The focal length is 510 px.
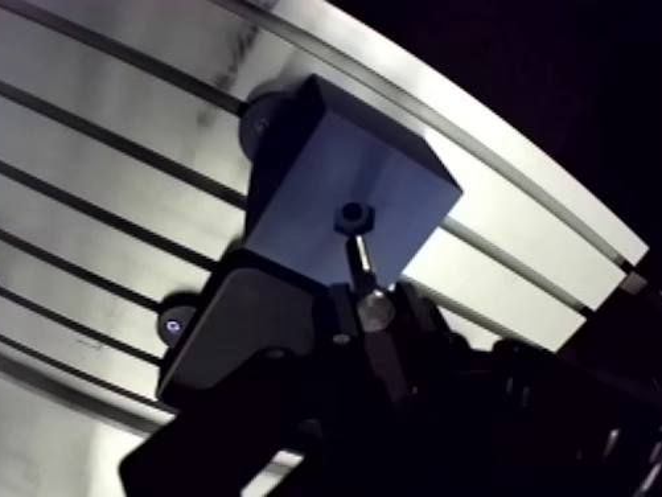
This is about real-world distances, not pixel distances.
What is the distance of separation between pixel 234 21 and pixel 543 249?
250mm

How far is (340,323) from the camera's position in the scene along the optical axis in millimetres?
150

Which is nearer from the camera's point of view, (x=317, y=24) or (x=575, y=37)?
(x=317, y=24)

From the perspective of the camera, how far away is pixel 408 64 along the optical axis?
0.261 m

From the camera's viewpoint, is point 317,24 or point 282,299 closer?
point 317,24

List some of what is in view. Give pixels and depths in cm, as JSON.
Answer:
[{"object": "blue block", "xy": [313, 172], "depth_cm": 21.5}]

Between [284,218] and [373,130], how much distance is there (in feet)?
0.182

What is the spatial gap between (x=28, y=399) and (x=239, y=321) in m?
0.207

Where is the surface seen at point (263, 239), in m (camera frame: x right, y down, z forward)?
(-0.031, -0.004, 0.230)

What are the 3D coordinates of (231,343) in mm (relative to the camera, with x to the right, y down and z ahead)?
(-69, 66, 347)

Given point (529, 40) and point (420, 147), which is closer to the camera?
point (420, 147)

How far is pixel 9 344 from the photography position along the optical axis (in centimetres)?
34.2

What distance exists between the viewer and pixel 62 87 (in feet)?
0.801

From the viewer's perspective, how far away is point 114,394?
37.6 centimetres

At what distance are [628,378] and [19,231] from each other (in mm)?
1997

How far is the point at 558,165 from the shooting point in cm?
30.4

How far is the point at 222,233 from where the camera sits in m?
0.305

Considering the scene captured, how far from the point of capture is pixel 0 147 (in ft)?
0.839
